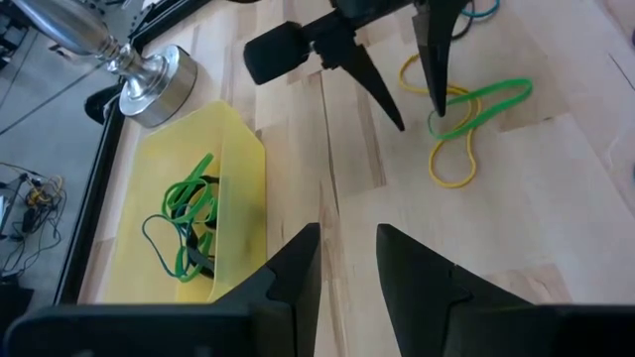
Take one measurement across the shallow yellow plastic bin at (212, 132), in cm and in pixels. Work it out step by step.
Real span ≈ 13.8 cm
Edge pixels: (125, 202), (264, 202)
Span in the image = 264 − 125 = 139 px
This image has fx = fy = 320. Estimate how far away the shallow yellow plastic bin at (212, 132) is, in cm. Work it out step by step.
Depth = focal length × real span / span in the image = 320 × 13.8 / 139 = 31.8 cm
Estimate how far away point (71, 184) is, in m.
2.430
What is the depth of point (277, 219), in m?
0.293
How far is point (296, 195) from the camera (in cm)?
29.3
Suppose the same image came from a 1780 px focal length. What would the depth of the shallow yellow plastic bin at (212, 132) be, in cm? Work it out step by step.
Depth = focal length × real span / span in the image = 1780 × 13.8 / 139 = 176.7 cm
